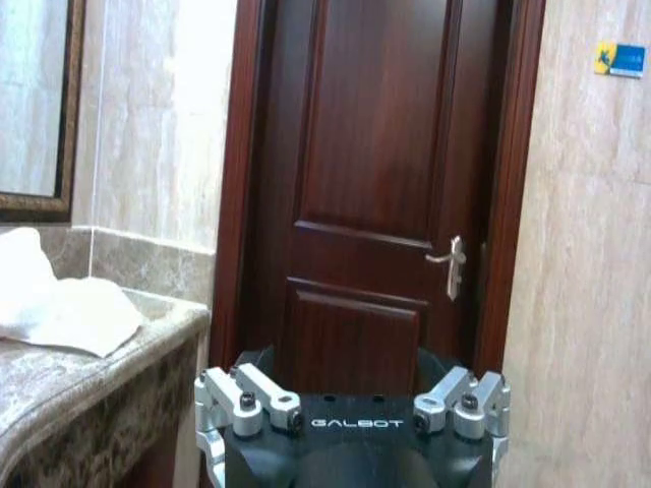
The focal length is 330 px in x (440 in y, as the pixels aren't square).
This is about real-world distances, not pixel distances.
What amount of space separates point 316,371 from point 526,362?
61.1 cm

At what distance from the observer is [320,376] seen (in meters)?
1.070

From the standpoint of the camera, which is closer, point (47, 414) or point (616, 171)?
point (47, 414)

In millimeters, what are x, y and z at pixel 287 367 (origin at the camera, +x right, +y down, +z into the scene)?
(-134, 290, 1075)

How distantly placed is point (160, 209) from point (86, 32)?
407 millimetres

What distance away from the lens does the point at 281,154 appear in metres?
1.046

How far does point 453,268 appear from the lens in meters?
1.011

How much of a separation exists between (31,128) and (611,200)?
166.3 cm

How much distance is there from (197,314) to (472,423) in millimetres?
887

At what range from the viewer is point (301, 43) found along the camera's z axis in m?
1.032

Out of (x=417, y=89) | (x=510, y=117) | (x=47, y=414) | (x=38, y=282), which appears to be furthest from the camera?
(x=417, y=89)

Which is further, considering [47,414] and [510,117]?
[510,117]

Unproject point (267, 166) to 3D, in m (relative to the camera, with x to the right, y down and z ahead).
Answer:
(-0.194, -0.192, 1.048)

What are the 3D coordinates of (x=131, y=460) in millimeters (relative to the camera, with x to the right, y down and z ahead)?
(-433, 351, 730)

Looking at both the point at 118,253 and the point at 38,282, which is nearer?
the point at 38,282

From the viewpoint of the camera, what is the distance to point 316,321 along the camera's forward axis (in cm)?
106.1

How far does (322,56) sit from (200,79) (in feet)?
1.204

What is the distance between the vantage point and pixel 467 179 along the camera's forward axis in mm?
1016

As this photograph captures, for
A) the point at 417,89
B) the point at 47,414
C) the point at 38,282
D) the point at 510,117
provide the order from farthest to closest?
the point at 417,89, the point at 510,117, the point at 38,282, the point at 47,414

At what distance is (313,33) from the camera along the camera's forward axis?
102.9 cm

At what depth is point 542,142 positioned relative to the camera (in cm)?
91.3

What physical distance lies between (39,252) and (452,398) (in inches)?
31.25

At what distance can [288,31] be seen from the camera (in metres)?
1.033
